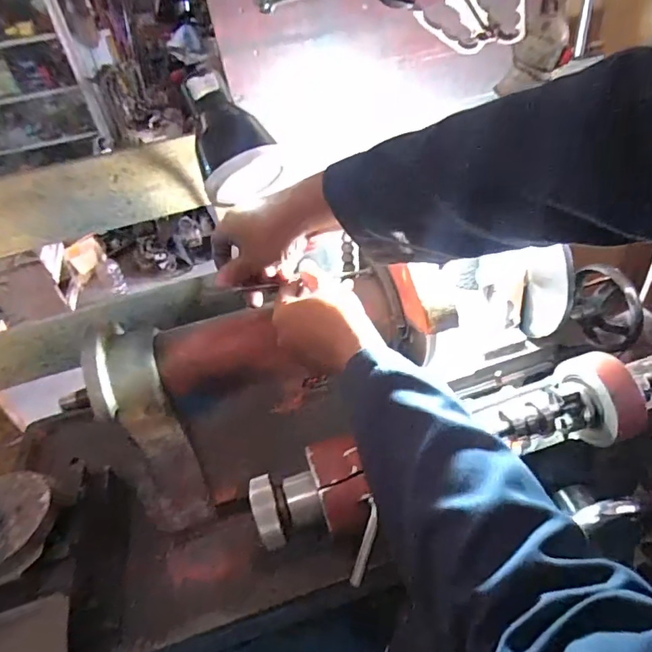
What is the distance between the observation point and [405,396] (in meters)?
0.348

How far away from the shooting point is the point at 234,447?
1.811 ft

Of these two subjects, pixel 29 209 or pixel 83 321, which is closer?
pixel 29 209

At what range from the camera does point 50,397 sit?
2.926 feet

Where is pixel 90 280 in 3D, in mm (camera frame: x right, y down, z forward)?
(-1039, -201, 2036)

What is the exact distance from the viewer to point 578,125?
0.283 m

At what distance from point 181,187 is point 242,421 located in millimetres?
358

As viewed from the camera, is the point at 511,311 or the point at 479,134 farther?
the point at 511,311

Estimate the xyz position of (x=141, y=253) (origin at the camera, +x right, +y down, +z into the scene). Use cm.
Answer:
(-84.2, -33.1, 210.2)

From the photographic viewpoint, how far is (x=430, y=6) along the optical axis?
1.132 ft

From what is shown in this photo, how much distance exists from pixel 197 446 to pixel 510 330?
0.428m

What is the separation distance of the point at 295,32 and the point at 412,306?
39.4 cm

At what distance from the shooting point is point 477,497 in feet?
0.951

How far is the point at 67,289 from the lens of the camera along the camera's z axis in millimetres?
2009

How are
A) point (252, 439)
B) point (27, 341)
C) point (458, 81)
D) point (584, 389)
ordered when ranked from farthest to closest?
point (27, 341)
point (458, 81)
point (252, 439)
point (584, 389)

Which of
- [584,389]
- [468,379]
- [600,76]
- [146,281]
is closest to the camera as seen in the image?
[600,76]

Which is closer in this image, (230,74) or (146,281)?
(230,74)

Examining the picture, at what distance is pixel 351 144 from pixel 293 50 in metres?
0.197

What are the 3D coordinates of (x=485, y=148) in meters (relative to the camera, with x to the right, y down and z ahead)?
(0.109, -0.121, 0.315)

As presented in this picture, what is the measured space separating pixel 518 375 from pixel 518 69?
39.7 centimetres

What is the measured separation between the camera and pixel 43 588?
461 mm

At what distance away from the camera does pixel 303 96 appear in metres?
0.668

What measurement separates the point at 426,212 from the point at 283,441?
0.345 metres
